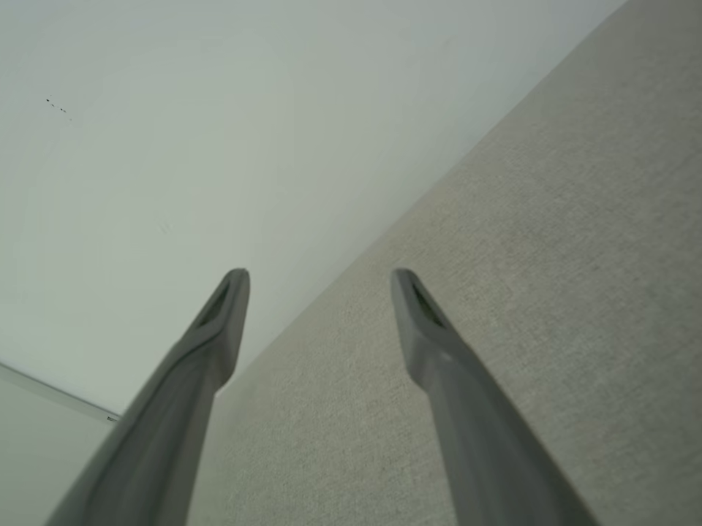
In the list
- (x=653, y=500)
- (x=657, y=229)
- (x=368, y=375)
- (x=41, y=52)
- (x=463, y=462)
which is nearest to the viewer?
(x=463, y=462)

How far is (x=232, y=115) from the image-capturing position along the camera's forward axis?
0.56 meters

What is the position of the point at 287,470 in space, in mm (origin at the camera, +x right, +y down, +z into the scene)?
(-59, 193, 327)

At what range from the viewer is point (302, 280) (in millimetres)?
732

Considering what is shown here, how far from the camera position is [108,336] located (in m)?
0.81

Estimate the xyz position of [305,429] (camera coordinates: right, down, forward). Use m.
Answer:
(-0.044, 0.161, 0.341)

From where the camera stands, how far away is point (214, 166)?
23.78 inches

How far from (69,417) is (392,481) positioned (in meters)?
1.07

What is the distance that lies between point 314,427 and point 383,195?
422mm

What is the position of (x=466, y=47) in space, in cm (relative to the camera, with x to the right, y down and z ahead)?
(16.7, -31.3, 52.6)

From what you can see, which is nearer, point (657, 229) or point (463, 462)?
point (463, 462)

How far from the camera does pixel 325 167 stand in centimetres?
61.1

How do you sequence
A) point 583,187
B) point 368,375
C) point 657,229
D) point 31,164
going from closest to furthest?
point 657,229 < point 583,187 < point 368,375 < point 31,164

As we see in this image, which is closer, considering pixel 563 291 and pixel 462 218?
pixel 563 291

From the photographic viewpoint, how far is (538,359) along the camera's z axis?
21.2 cm

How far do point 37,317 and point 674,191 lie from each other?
110.1 centimetres

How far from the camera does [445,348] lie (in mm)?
80

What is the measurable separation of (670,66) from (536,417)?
10.47 inches

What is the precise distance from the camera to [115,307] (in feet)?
2.50

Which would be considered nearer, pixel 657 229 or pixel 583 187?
pixel 657 229

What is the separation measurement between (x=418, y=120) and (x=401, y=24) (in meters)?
0.14

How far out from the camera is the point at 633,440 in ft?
0.53

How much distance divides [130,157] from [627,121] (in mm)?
673
